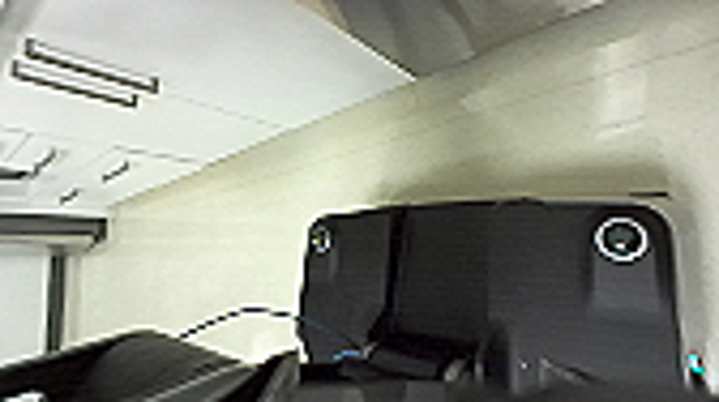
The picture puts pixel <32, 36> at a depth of 0.683 m.
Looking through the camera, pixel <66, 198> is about 1.988 m away.
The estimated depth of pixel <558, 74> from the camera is 0.812 m.
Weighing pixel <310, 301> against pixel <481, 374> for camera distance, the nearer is pixel <481, 374>.
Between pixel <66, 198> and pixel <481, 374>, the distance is 2.231 m.
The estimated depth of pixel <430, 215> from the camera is 0.734 m.
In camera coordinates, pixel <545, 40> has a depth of 0.833 m.
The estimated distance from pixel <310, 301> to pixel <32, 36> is 0.713 m.
